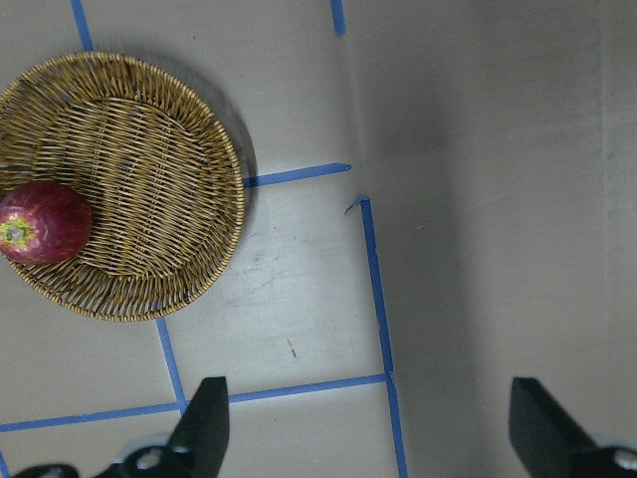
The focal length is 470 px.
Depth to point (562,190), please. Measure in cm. Around 46.9 centimeters
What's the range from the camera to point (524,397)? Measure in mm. Around 134 millimeters
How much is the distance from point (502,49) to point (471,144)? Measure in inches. Around 3.6 inches
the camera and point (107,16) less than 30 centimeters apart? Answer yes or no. No
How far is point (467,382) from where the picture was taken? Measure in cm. Around 52.9 centimeters
